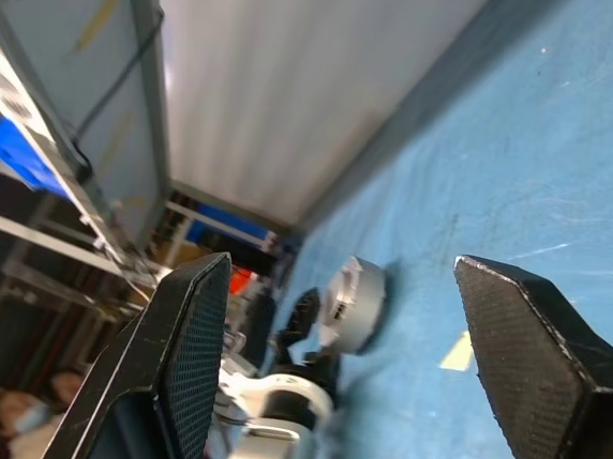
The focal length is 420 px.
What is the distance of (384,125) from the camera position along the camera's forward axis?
752 millimetres

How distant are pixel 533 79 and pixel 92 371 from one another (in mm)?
373

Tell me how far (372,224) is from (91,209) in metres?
0.456

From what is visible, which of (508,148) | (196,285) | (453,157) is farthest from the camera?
(453,157)

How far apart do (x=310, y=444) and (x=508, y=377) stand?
0.295 m

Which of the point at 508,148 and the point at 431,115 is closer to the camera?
the point at 508,148

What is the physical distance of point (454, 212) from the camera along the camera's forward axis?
0.367 meters

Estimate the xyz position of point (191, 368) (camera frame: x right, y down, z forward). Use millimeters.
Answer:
(-20, 24, 73)

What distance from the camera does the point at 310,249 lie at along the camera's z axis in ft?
3.040

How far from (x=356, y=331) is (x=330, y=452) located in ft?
0.372

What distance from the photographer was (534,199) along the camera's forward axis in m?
0.275

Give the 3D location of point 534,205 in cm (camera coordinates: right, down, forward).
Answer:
(14.4, -1.5, 27.2)

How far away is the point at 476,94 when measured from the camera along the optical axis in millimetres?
432

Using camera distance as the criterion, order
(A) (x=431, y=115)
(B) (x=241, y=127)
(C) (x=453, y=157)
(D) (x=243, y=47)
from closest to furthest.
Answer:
(C) (x=453, y=157)
(A) (x=431, y=115)
(D) (x=243, y=47)
(B) (x=241, y=127)

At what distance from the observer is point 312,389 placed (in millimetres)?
376

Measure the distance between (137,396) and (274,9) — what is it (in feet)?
2.214

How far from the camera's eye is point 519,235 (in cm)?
27.4

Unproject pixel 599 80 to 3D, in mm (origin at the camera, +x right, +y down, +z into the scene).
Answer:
(179, -91, 261)

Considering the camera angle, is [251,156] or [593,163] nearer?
[593,163]

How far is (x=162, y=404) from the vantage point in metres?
0.062

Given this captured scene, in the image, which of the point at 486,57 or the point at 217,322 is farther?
the point at 486,57

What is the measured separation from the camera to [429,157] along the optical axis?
48.1 cm

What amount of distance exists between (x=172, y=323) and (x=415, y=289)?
33.0 cm
